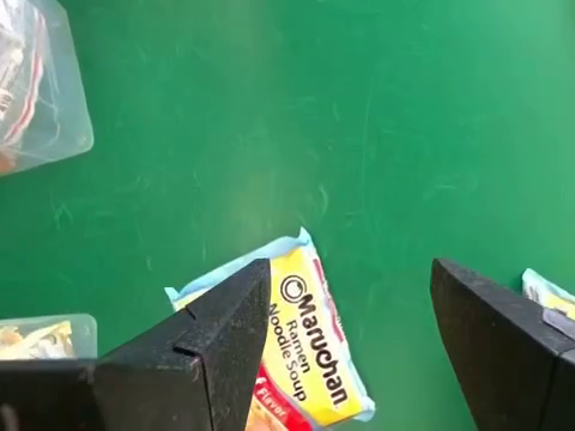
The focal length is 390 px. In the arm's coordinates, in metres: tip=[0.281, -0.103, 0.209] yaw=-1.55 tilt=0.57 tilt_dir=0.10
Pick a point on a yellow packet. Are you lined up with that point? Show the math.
Yellow packet: pixel (301, 347)
Going straight down, the gripper lands at: (350, 291)
Gap right in the picture ≈ -0.036 m
Gap up in the picture ≈ -0.039 m
Picture right, in the arm's axes = (cos(yaw), sin(yaw)) = (cos(-1.55), sin(-1.55)) = (0.021, -1.000)
Picture up, in the arm's axes = (-sin(yaw), cos(yaw)) = (1.000, 0.021)
Move = gap right × picture right + gap up × picture up = -0.036 × (0.021, -1.000) + (-0.039) × (1.000, 0.021) = (-0.040, 0.035) m
Target = tip + move = (0.281, -0.103) + (-0.040, 0.035) = (0.241, -0.068) m
Length of the move = √((-0.040)² + 0.035²) = 0.053 m
Lined up (within 0.02 m)? 0.053 ≥ 0.02, so no
